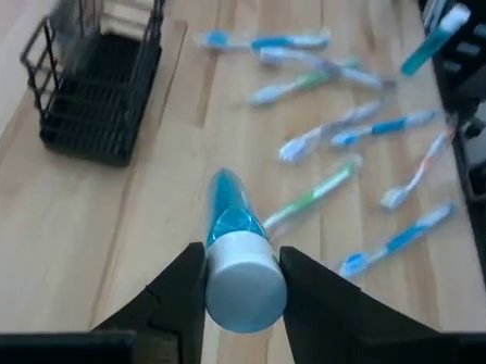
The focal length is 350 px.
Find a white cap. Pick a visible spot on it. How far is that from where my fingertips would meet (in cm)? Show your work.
Where the fingertips would meet: pixel (242, 260), depth ~ 11.0 cm
White cap: pixel (246, 284), depth ~ 8.7 cm
Forward = object depth - fingertip depth = 8.7 - 11.0 = -2.3 cm
Right of the fingertips ~ -0.1 cm
Down from the fingertips ~ 0.2 cm
Distance = sqrt(forward**2 + right**2 + down**2) = sqrt((-2.3)**2 + (-0.1)**2 + 0.2**2) = 2.3 cm
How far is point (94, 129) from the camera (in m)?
0.302
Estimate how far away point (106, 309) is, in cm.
24.8
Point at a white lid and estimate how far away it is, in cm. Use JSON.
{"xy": [457, 17], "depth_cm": 39.0}
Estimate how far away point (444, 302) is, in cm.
31.3
